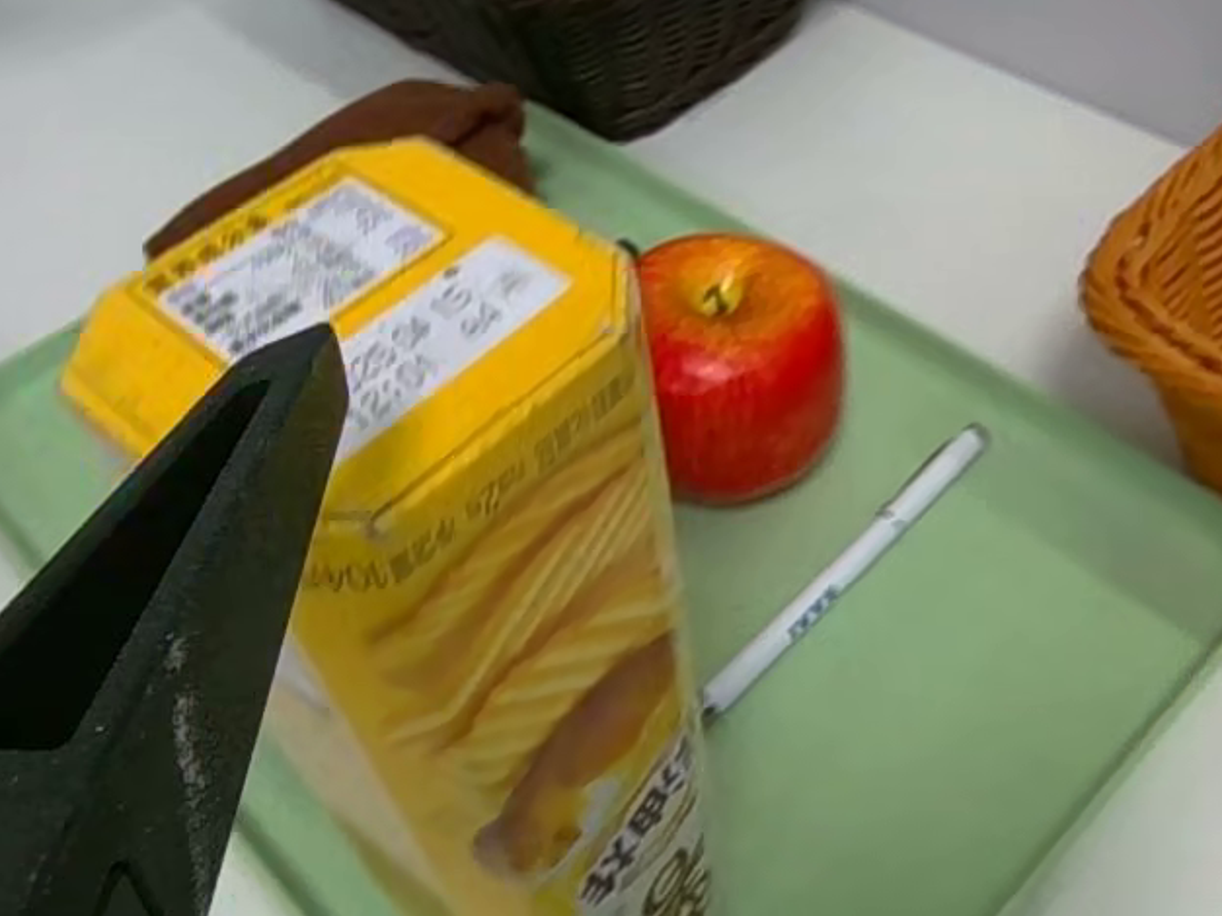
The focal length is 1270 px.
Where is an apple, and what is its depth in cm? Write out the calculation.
Location: (743, 316)
Edge pixels: (729, 235), (768, 493)
Apparent size = √((768 - 729)² + (493 - 235)²) = 261 px
Actual size ≈ 8.1 cm
Distance = focal length · actual size / apparent size = 1270 · 8.1 / 261 = 39.4 cm
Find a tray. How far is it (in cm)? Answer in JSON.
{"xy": [915, 759], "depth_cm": 35.0}
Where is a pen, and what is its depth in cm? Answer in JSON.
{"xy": [959, 453], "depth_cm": 41.8}
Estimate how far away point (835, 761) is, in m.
0.350
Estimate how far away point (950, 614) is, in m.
0.382
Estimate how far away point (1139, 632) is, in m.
0.376
